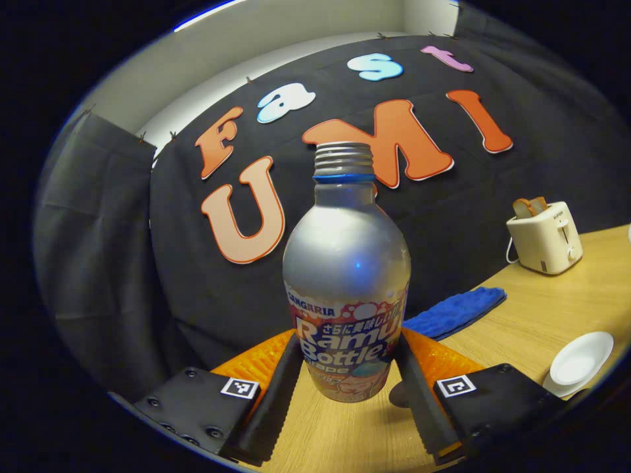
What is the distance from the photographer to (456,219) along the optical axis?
0.472m

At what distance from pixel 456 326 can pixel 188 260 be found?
0.799m

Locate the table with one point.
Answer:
(586, 295)

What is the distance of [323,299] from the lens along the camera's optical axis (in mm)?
85

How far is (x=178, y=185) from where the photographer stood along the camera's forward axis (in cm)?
73.9

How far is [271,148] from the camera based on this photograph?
2.019 ft

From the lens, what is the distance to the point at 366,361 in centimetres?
9.7

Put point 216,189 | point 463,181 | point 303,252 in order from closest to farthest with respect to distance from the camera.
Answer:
1. point 303,252
2. point 463,181
3. point 216,189

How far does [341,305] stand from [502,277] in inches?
24.07

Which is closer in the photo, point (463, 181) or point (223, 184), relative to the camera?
point (463, 181)

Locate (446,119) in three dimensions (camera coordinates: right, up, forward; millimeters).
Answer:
(398, 430, 472)

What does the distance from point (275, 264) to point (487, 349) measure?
541 mm

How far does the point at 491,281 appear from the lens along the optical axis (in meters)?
0.426

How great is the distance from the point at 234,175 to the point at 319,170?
657 mm

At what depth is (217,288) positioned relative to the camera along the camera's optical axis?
599mm

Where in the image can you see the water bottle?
(346,276)

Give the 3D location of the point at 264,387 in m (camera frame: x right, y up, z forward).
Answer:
(-0.027, -0.080, 0.072)

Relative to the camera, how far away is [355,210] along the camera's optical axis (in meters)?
0.092

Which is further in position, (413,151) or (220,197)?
(220,197)
